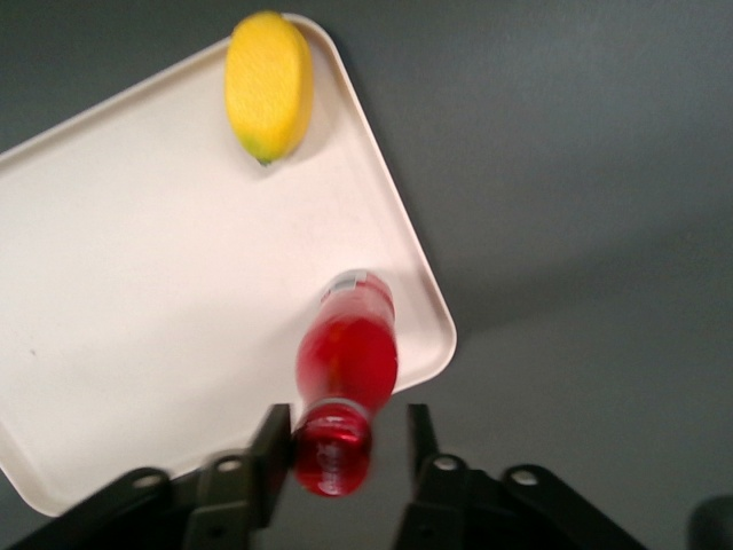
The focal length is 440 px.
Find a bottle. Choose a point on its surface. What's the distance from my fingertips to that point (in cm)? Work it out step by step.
Where the fingertips would meet: pixel (343, 427), depth ~ 15.5 cm
Bottle: pixel (347, 352), depth ~ 19.1 cm
Ahead = object depth - fingertip depth = 19.1 - 15.5 = 3.6 cm
Right of the fingertips ~ -0.1 cm
Down from the fingertips ~ -2.0 cm
Straight-line distance = sqrt(ahead**2 + right**2 + down**2) = sqrt(3.6**2 + (-0.1)**2 + (-2.0)**2) = 4.1 cm
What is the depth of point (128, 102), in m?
0.303
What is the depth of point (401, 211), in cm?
31.5
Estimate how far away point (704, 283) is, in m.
0.323
